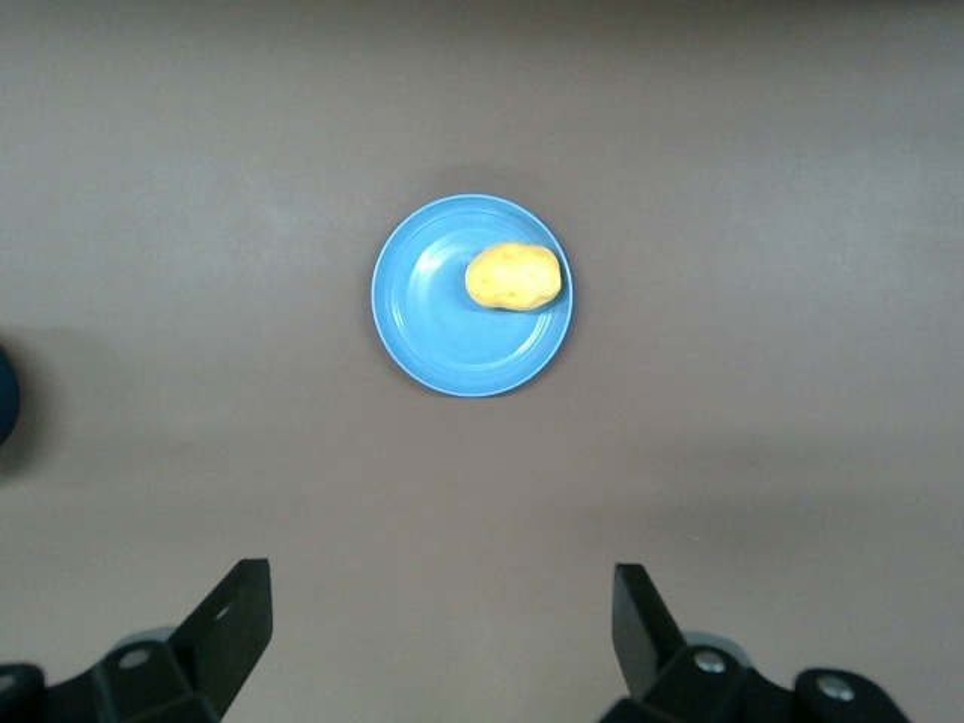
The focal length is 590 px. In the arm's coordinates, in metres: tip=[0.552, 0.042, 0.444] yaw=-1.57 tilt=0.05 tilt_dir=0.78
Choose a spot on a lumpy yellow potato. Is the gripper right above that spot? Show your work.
Lumpy yellow potato: at (514, 274)
Where the gripper would land: (486, 389)
Offset right in the image: about 0.029 m
Offset up in the image: about 0.111 m
Image right, in the arm's axes = (cos(yaw), sin(yaw)) = (cos(-1.57), sin(-1.57)) = (0.001, -1.000)
Image up, in the arm's axes = (-sin(yaw), cos(yaw)) = (1.000, 0.001)
Move = offset right * image right + offset up * image up = 0.029 * (0.001, -1.000) + 0.111 * (1.000, 0.001) = (0.111, -0.029) m
New position = tip + move = (0.552, 0.042) + (0.111, -0.029) = (0.663, 0.013) m
Distance to move = sqrt(0.111^2 + (-0.029)^2) = 0.115 m
Lined up (within 0.02 m)? 0.115 >= 0.02, so no
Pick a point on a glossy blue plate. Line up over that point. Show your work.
Glossy blue plate: at (463, 347)
Where the gripper would land: (486, 389)
Offset right in the image: about -0.023 m
Offset up in the image: about 0.042 m
Image right, in the arm's axes = (cos(yaw), sin(yaw)) = (cos(-1.57), sin(-1.57)) = (0.001, -1.000)
Image up, in the arm's axes = (-sin(yaw), cos(yaw)) = (1.000, 0.001)
Move = offset right * image right + offset up * image up = -0.023 * (0.001, -1.000) + 0.042 * (1.000, 0.001) = (0.042, 0.023) m
New position = tip + move = (0.552, 0.042) + (0.042, 0.023) = (0.594, 0.065) m
Distance to move = sqrt(0.042^2 + 0.023^2) = 0.048 m
Lined up already (within 0.02 m)? 0.048 >= 0.02, so no
